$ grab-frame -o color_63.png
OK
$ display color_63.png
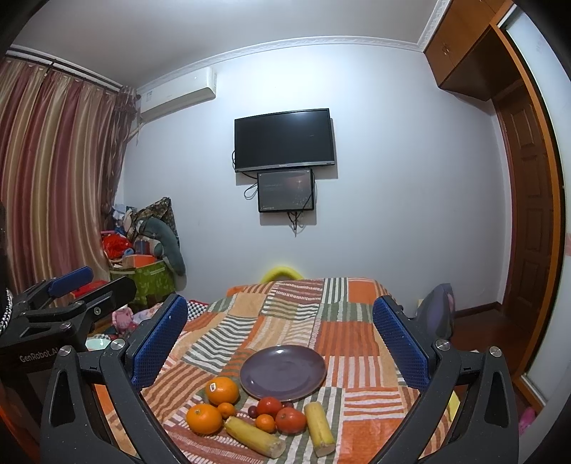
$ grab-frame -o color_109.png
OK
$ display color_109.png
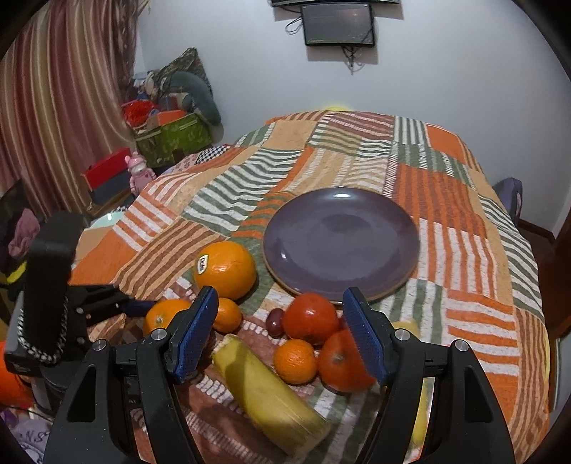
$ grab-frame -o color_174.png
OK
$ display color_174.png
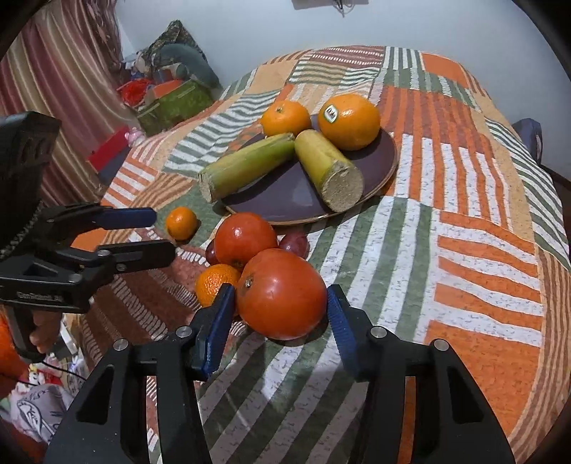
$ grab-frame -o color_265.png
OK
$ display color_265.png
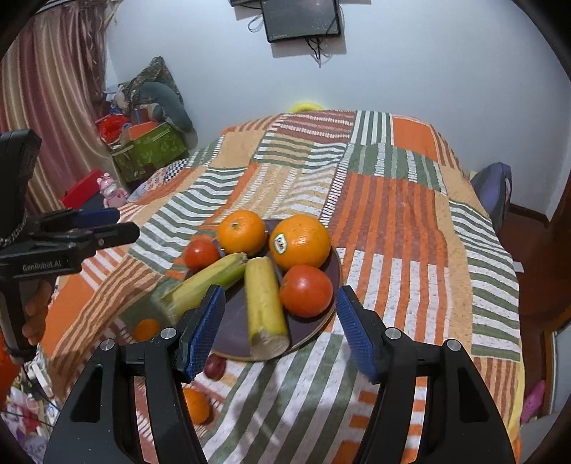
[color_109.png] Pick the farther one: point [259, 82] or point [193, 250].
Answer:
point [259, 82]
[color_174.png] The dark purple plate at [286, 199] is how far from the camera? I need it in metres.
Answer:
0.20 m
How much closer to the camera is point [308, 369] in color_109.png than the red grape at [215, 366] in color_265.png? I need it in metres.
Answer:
0.04 m
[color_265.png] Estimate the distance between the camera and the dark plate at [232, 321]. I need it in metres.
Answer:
0.23 m
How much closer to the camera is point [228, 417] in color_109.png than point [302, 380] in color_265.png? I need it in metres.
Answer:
0.04 m
